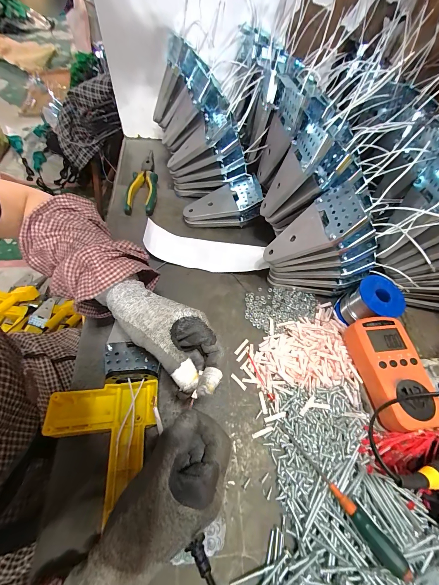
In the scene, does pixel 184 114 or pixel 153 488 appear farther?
pixel 184 114

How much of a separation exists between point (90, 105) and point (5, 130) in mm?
1827

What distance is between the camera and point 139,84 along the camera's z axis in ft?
1.69

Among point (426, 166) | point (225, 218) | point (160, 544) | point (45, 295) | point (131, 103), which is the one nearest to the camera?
point (160, 544)

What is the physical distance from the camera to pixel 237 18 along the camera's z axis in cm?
44.3

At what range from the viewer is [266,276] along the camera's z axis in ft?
1.37

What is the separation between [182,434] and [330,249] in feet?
0.86

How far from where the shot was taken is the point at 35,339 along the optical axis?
48.0 cm

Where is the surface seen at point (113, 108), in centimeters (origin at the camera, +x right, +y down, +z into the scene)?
(-23.8, -41.3, 57.0)

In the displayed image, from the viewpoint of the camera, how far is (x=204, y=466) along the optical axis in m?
0.20

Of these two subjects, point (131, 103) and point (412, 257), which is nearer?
point (412, 257)

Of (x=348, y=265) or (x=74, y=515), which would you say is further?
(x=348, y=265)

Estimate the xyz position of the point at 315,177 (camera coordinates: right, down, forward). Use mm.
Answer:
(122, -146, 321)

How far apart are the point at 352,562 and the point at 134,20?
79.1 cm

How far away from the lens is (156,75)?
1.642 feet

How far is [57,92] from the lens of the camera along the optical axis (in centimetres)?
204.6

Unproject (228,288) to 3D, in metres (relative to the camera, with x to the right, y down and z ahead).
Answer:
(0.015, -0.007, 0.408)

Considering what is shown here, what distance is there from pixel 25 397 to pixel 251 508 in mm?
282

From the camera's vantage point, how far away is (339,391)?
0.32 metres

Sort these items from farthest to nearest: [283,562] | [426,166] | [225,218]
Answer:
[225,218]
[426,166]
[283,562]

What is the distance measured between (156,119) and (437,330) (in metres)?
0.63

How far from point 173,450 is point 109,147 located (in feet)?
3.76

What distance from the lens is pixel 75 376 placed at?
1.030 feet
